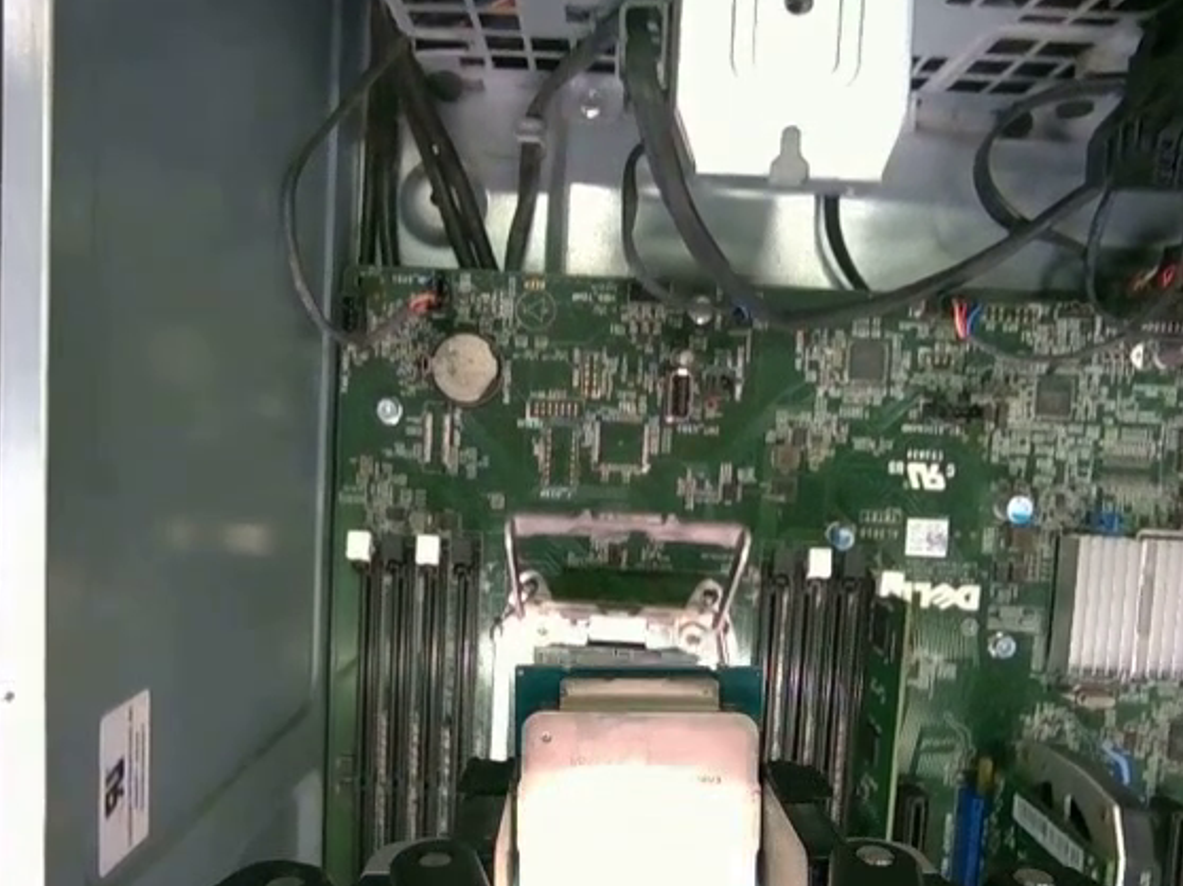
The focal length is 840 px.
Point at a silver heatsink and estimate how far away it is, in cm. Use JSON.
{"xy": [1137, 598], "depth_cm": 25.3}
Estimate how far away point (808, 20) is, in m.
0.173
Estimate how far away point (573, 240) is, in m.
0.273
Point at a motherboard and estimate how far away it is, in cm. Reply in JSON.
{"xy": [986, 566], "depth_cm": 26.3}
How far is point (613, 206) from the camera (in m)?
0.271
